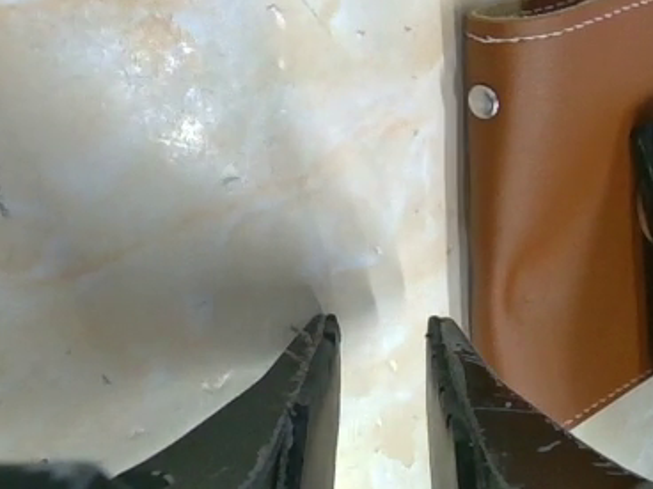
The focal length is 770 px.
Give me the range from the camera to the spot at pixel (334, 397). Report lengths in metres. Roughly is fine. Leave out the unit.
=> 0.15
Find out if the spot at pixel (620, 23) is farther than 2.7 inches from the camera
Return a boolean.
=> True
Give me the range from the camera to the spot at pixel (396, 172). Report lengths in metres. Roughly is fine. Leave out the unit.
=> 0.15
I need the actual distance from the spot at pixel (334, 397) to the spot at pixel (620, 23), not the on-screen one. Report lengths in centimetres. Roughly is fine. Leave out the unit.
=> 9
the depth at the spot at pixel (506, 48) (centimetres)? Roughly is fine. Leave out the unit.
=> 14
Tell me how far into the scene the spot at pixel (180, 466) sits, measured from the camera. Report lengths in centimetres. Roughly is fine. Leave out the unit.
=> 8
